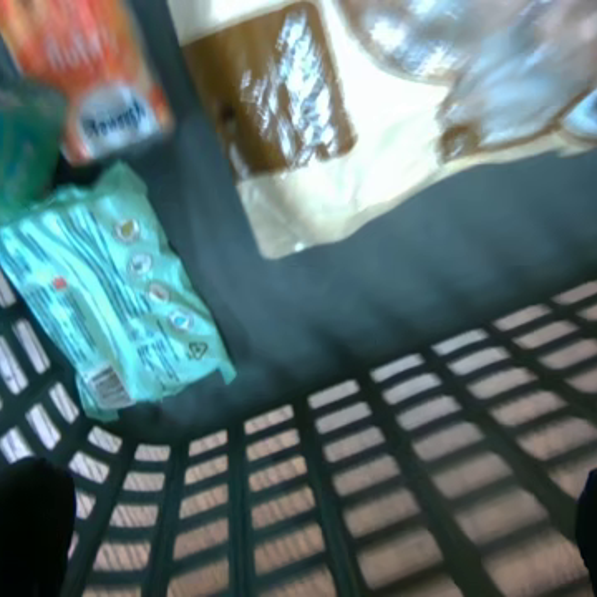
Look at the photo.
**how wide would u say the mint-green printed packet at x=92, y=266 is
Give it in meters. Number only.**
0.069

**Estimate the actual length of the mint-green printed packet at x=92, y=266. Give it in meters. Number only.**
0.112

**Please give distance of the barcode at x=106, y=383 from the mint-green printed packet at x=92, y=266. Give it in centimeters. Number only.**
5.9

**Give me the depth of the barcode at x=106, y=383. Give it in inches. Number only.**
10.5

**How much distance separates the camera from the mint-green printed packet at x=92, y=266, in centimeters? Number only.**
25.1

